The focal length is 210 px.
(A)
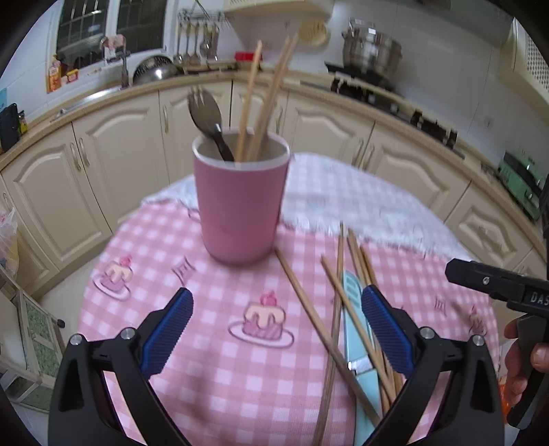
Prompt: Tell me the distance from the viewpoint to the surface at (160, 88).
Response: roughly 68.3 centimetres

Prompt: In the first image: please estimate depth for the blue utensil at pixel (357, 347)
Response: roughly 15.6 centimetres

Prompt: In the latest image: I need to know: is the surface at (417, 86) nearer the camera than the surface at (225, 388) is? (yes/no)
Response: no

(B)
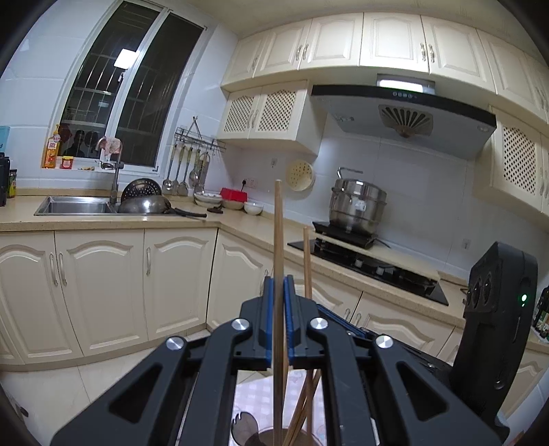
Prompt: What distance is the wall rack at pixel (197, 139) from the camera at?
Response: roughly 140.7 centimetres

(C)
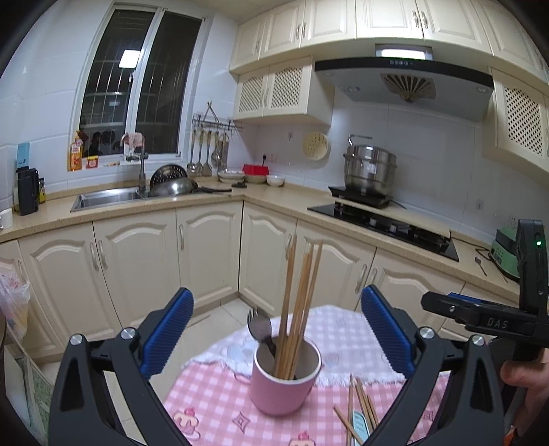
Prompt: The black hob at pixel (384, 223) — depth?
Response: roughly 84.0 centimetres

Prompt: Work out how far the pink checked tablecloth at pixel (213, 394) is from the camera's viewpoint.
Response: roughly 23.0 centimetres

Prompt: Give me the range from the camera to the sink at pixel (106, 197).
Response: roughly 88.8 centimetres

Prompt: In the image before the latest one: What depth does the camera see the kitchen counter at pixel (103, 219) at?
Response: roughly 62.3 centimetres

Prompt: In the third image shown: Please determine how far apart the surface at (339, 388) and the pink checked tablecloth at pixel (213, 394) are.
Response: roughly 19.7 centimetres

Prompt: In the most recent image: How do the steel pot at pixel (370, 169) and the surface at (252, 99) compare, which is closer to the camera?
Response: the steel pot at pixel (370, 169)

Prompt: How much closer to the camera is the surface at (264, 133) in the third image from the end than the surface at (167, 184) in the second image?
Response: 114.7 centimetres

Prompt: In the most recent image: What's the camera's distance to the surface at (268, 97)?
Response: roughly 129.6 centimetres

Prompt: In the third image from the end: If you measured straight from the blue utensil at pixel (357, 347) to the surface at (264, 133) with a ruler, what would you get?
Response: roughly 21.1 centimetres

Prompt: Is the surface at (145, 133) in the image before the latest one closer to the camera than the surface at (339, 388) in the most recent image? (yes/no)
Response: no

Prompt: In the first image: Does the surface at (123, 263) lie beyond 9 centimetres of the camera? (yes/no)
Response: yes

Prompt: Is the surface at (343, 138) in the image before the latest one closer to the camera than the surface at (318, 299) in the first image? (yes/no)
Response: no

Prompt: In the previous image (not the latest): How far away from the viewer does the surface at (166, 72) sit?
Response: roughly 106.0 centimetres

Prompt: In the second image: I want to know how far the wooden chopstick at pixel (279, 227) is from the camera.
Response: roughly 15.2 centimetres

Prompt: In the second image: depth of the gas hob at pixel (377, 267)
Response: roughly 76.9 centimetres

